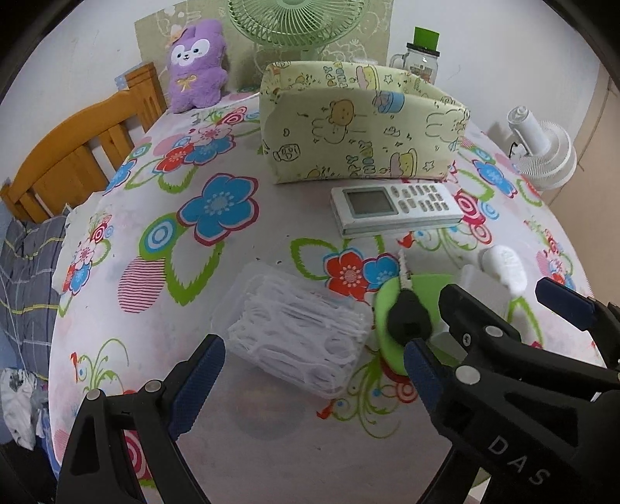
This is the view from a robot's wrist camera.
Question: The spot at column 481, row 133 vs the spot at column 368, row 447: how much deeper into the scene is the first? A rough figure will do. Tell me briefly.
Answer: Roughly 9 inches.

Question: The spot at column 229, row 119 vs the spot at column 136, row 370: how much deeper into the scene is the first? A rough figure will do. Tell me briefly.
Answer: Roughly 8 inches.

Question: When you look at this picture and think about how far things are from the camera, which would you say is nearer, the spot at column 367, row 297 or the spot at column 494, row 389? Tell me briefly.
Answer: The closer one is the spot at column 494, row 389.

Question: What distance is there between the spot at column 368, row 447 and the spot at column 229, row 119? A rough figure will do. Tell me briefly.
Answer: I'd say 18 inches.

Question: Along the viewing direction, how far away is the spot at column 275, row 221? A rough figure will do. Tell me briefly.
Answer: Approximately 8 inches.

